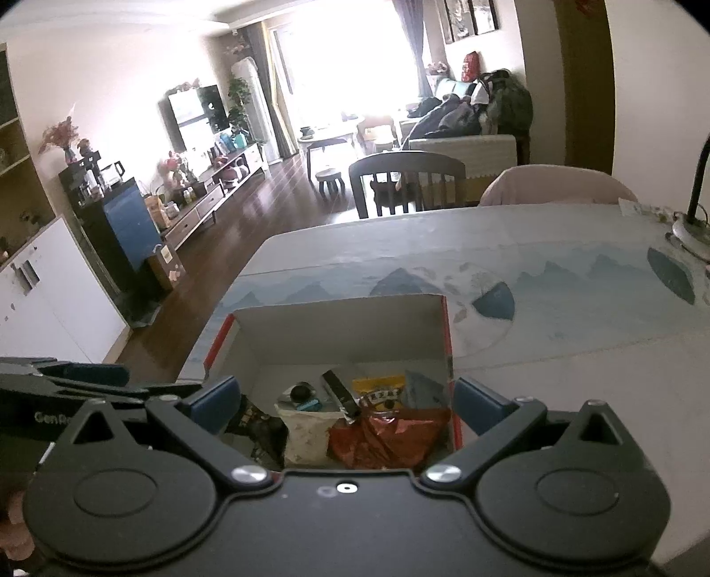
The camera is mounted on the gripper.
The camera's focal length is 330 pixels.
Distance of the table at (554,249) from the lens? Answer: 0.53 meters
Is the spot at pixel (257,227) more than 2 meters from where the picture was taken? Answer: Yep
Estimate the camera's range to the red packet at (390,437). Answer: 0.25 meters
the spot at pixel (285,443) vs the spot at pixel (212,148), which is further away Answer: The spot at pixel (212,148)
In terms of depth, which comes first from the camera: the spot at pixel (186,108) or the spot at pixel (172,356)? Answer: The spot at pixel (172,356)
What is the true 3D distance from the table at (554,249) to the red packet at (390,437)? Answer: 0.50 meters
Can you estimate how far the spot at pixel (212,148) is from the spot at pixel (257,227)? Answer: 1.54 meters
